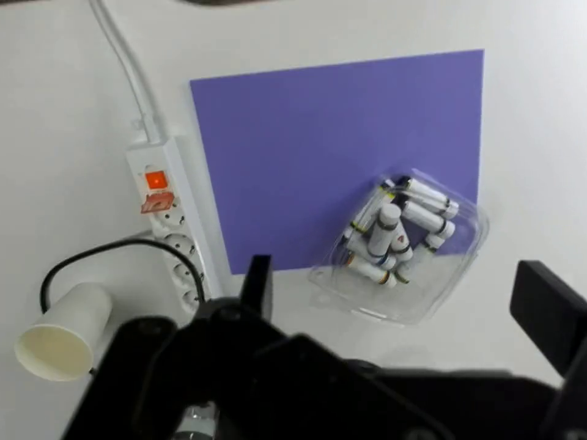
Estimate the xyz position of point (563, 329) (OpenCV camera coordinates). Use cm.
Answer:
(7.8, 3.2, 12.6)

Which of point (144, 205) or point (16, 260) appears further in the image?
point (16, 260)

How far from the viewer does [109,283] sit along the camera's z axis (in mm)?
619

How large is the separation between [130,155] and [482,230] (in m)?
0.43

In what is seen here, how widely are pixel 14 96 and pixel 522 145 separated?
1.909ft

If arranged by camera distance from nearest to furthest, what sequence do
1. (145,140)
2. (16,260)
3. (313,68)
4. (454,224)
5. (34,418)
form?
(313,68) < (145,140) < (454,224) < (16,260) < (34,418)

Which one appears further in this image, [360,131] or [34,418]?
[34,418]

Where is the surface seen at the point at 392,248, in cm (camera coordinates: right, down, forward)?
(12.5, 3.6, 56.2)

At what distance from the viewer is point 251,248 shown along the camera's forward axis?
0.59m

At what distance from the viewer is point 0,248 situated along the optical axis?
59.4cm

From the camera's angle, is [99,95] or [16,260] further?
[16,260]

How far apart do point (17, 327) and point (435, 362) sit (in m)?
0.61

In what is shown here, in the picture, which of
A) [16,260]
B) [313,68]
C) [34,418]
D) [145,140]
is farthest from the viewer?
[34,418]

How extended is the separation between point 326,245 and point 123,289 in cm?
28.3

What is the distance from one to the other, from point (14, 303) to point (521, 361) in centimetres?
74.0

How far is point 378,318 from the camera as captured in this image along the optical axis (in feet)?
2.08

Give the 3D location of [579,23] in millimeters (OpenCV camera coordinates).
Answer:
(305, -209, 467)

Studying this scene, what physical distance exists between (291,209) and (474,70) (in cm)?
26.5

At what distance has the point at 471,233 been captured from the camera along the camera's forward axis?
569 mm

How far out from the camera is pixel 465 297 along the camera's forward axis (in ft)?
2.04

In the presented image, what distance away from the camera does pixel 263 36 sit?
478 mm

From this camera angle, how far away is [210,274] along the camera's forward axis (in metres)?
0.59

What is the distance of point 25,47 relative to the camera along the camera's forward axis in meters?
0.49
